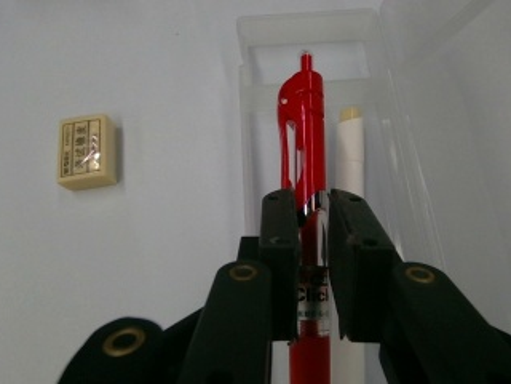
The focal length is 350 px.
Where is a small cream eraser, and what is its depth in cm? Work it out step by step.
Pixel: (87, 151)
Opposite edges: (87, 117), (87, 188)
Size in the image = 188 - 117 = 71 px
Actual size: about 3.4 cm
Depth = focal length * actual size / size in the image = 350 * 3.4 / 71 = 16.8 cm
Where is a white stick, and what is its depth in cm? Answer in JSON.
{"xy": [350, 160], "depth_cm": 15.8}
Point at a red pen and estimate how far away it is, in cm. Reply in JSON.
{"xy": [302, 136], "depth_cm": 9.4}
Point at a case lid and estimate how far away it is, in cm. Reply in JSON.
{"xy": [497, 144], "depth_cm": 17.1}
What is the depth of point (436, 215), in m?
0.160
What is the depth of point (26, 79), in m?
0.188
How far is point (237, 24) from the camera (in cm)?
18.1
